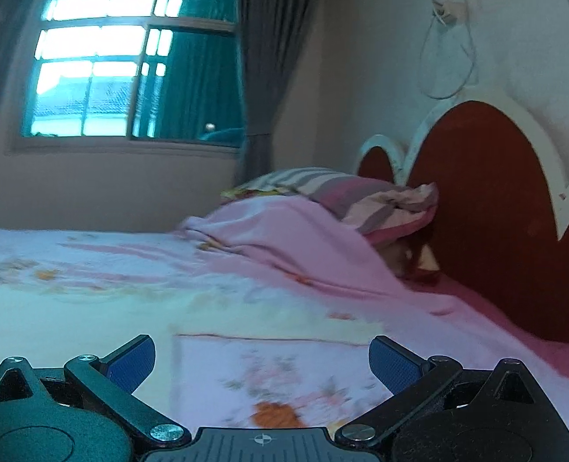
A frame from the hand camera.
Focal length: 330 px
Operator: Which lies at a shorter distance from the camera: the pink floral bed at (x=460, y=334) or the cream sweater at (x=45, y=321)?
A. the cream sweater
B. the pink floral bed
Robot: A
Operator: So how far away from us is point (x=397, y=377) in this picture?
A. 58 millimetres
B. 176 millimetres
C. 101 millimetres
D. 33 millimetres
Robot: C
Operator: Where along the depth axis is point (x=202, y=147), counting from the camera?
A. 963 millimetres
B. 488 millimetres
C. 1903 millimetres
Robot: C
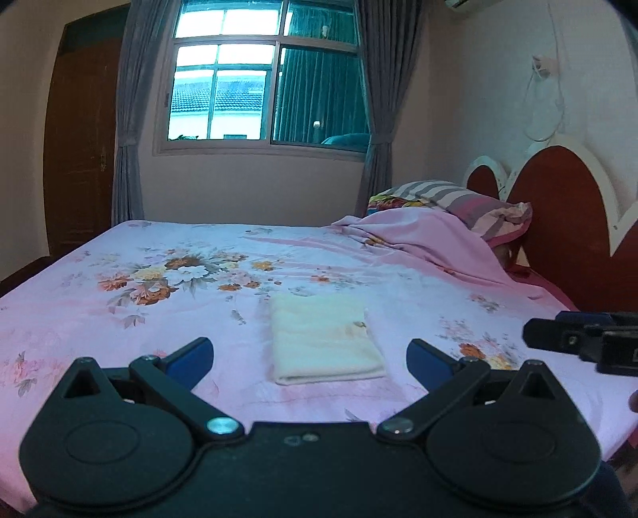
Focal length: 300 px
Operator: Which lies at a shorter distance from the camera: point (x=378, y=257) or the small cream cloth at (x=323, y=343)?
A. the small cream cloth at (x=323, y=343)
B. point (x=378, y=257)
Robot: A
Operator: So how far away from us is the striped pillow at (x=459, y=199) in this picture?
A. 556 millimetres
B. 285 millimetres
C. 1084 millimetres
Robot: C
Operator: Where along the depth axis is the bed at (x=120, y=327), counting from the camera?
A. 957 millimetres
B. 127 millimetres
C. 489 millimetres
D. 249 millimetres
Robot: C
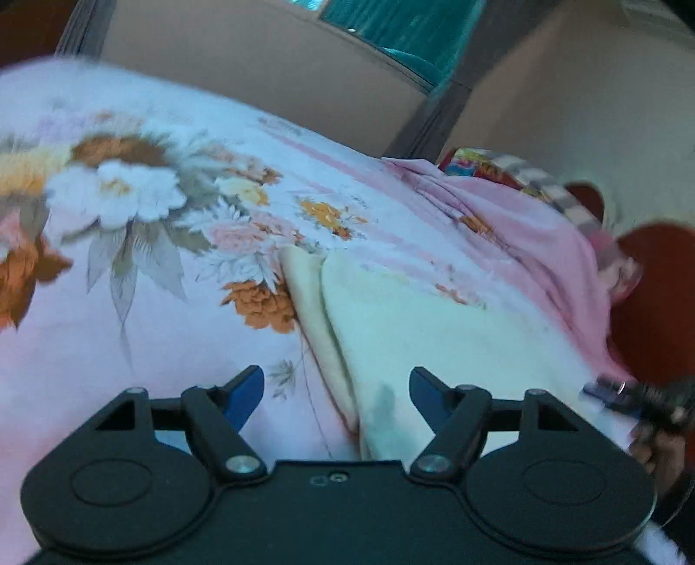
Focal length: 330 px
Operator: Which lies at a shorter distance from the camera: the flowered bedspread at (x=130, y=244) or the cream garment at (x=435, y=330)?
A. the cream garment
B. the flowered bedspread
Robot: B
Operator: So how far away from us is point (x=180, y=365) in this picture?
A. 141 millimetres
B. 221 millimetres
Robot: A
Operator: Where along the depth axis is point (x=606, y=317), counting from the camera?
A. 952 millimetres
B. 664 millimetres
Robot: B
